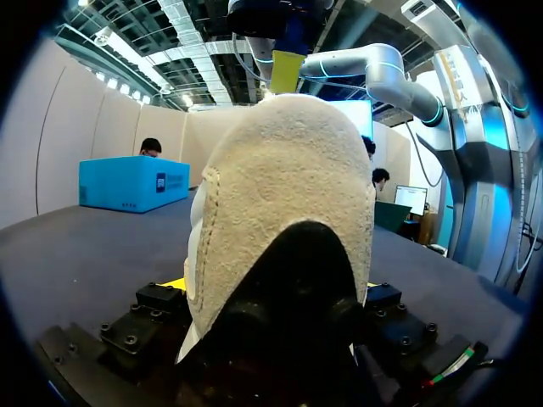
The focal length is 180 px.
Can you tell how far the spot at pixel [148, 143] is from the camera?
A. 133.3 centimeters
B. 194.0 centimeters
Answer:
A
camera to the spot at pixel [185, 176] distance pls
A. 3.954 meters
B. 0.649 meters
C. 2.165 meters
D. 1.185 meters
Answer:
B
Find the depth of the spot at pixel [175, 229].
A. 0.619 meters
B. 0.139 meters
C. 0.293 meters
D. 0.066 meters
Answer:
C
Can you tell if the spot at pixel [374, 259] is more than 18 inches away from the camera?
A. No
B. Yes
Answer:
A
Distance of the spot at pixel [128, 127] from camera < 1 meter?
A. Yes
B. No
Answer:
B
